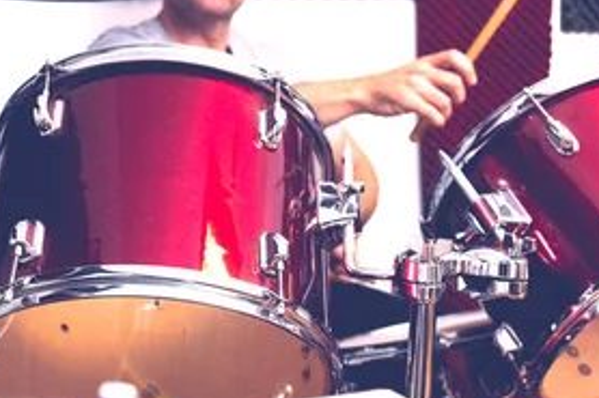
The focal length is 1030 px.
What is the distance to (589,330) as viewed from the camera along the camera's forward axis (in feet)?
5.83

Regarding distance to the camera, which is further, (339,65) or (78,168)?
(339,65)

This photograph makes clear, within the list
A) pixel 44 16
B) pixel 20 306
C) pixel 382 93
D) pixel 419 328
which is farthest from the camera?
pixel 44 16

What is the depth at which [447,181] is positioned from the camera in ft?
5.69

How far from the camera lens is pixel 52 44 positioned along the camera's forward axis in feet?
8.78

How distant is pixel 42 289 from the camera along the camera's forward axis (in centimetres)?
127

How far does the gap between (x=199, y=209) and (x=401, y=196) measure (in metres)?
1.82

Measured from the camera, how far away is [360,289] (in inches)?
92.5

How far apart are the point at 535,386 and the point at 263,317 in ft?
2.15

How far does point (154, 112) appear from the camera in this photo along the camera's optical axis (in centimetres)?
138

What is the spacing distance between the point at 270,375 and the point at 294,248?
0.71 feet

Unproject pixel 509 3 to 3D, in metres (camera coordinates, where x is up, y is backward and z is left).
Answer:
(0.41, -2.19, -0.44)

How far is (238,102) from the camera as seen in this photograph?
1429mm

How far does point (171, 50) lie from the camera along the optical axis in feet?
4.62

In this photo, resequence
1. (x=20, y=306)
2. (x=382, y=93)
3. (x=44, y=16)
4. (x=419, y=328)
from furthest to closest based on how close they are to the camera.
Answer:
(x=44, y=16)
(x=382, y=93)
(x=419, y=328)
(x=20, y=306)

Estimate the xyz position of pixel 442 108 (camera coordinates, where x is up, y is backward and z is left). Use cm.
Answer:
(17, -190, -26)

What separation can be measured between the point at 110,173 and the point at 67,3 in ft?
4.90

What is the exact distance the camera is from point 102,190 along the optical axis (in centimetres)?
133

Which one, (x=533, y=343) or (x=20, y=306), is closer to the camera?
(x=20, y=306)

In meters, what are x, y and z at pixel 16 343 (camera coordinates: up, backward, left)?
(-0.20, -1.42, 0.39)

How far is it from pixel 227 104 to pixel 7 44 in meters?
1.41

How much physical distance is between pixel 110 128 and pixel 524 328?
79cm

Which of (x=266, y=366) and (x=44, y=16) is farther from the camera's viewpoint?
(x=44, y=16)
